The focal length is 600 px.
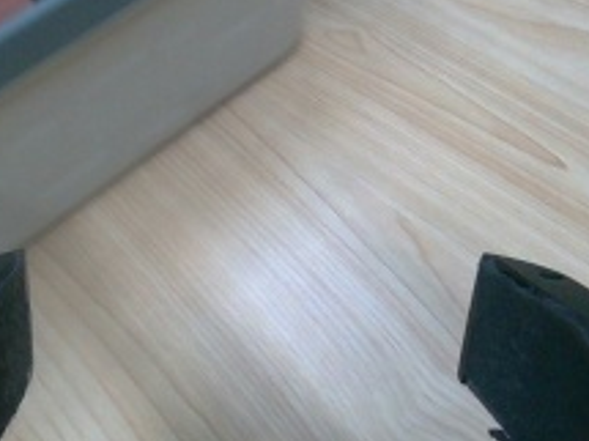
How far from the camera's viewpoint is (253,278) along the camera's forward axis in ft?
0.684

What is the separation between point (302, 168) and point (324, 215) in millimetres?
23

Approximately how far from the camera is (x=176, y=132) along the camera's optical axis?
9.40 inches

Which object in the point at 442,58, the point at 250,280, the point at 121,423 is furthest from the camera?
the point at 442,58

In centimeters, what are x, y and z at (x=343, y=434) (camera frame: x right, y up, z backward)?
(1.4, -6.4, -18.0)

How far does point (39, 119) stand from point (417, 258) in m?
0.133

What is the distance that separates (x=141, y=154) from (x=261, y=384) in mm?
102

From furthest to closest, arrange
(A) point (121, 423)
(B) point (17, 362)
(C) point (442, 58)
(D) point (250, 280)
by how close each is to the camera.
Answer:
(C) point (442, 58) → (D) point (250, 280) → (A) point (121, 423) → (B) point (17, 362)

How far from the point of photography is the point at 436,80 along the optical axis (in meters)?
0.260

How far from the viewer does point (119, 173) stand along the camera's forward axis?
0.227 metres

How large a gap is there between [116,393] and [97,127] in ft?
0.297

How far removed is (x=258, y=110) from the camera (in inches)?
9.91

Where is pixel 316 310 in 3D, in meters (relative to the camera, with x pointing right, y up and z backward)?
(0.007, -0.030, -0.202)

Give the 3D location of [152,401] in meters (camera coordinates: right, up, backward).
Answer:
(-0.045, -0.058, -0.183)

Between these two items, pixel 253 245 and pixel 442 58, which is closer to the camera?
pixel 253 245

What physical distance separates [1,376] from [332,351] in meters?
0.130

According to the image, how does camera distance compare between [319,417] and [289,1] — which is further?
[289,1]

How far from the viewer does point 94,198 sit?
227 millimetres

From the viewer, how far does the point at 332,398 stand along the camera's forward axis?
7.30 inches

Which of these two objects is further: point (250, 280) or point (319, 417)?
point (250, 280)

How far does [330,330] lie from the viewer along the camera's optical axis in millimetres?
198

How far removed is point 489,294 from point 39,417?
149 millimetres

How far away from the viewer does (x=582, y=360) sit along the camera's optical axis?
0.254 feet
